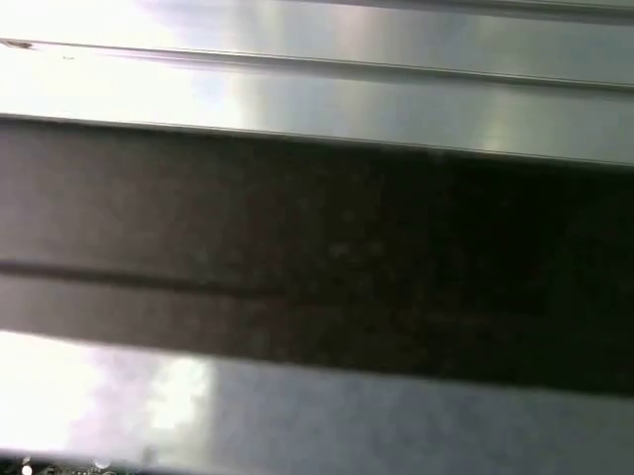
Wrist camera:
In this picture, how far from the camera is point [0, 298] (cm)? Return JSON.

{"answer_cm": 18.2}

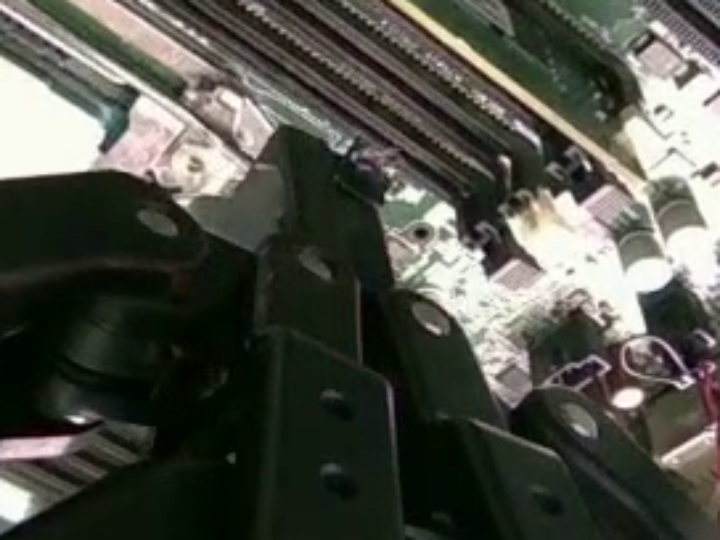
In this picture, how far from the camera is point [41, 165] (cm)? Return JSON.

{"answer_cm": 18.0}

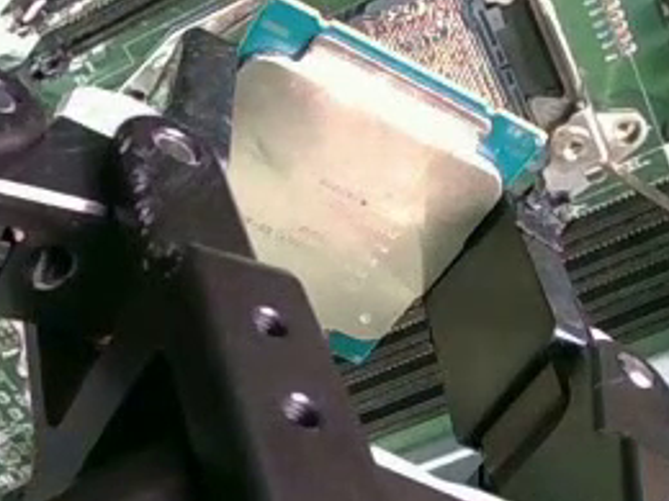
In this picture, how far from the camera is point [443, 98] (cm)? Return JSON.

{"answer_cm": 14.5}

